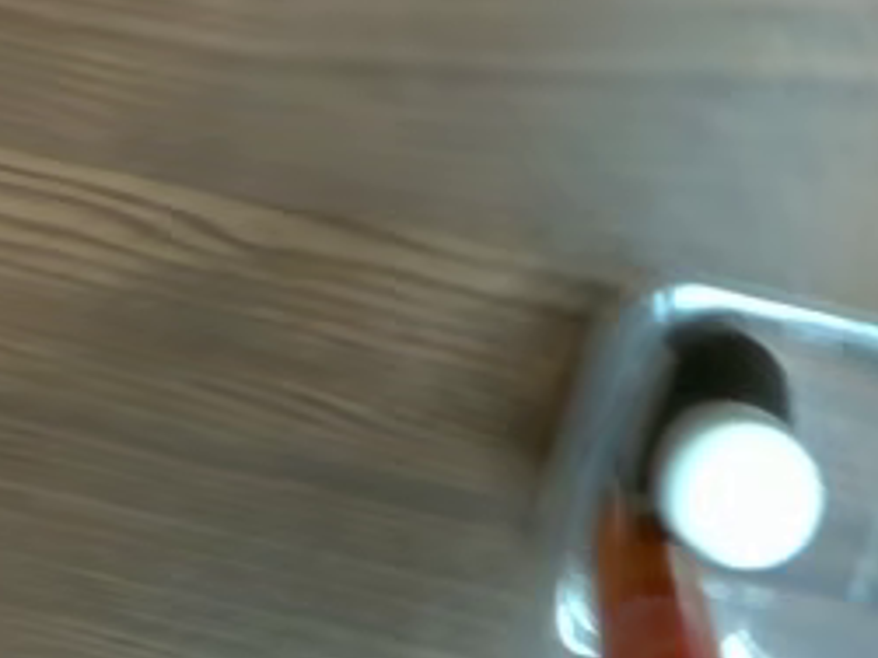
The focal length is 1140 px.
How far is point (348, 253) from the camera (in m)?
0.329
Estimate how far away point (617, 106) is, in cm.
32.5
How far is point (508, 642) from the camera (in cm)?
33.8
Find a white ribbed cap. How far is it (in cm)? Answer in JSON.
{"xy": [736, 470], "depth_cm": 21.9}
